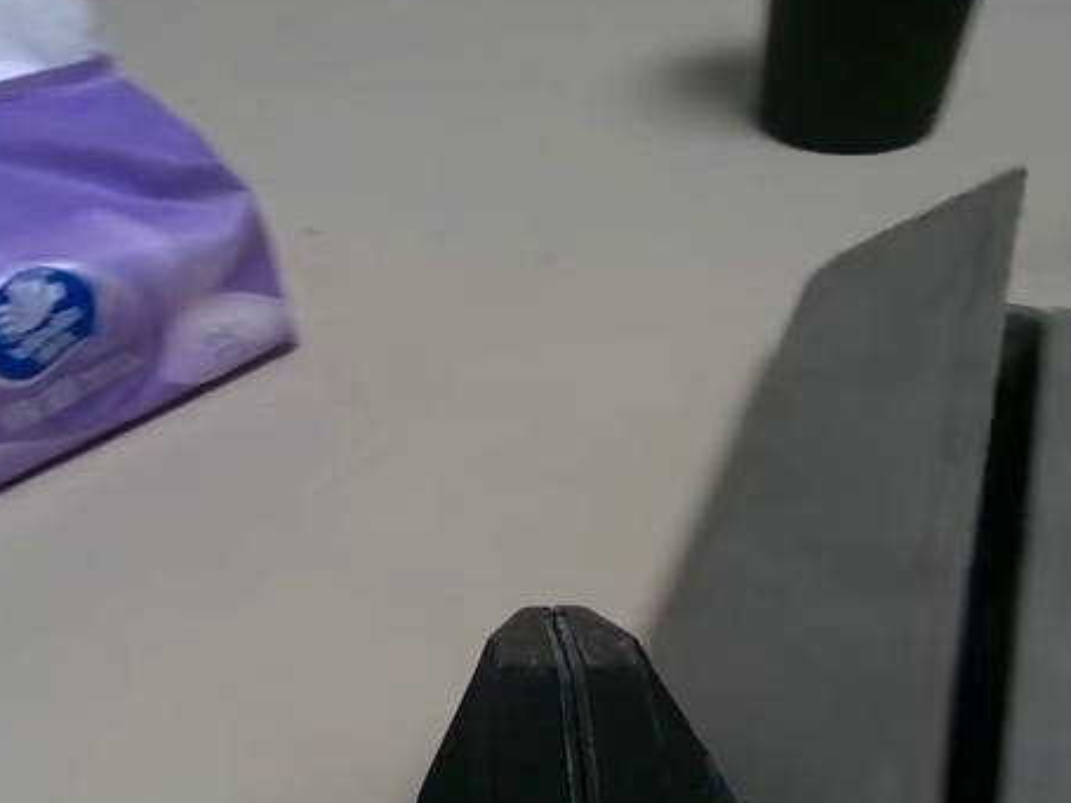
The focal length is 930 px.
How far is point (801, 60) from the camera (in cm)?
30.2
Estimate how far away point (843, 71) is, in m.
0.297
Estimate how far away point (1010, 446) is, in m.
0.173
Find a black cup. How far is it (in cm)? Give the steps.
Pixel: (865, 38)
Opposite edges: (766, 60), (954, 60)
Size in pixels = 954 - 766 = 188 px
Actual size ≈ 5.8 cm
Distance = focal length · actual size / size in pixels = 930 · 5.8 / 188 = 28.7 cm
